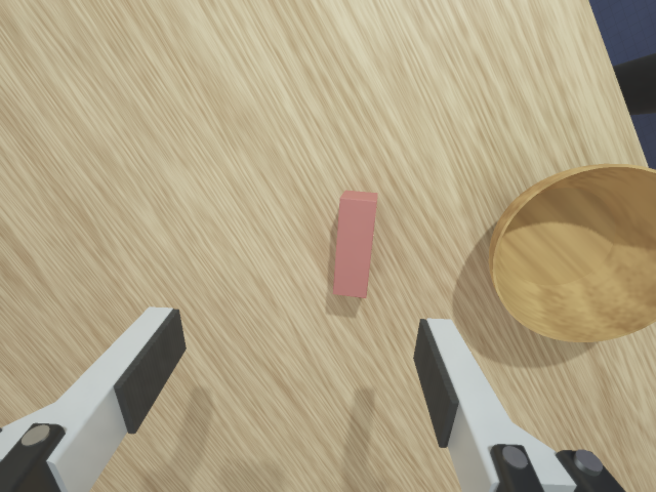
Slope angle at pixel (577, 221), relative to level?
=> 0 deg
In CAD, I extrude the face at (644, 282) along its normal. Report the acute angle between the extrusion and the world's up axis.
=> 69 deg
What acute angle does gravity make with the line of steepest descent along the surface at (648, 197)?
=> 22 deg
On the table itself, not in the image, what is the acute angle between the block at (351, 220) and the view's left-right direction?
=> 86 deg
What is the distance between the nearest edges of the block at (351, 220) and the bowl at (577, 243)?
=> 2.3 inches
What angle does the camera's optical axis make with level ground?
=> 70 deg
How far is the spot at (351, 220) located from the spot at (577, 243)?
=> 4.9 inches
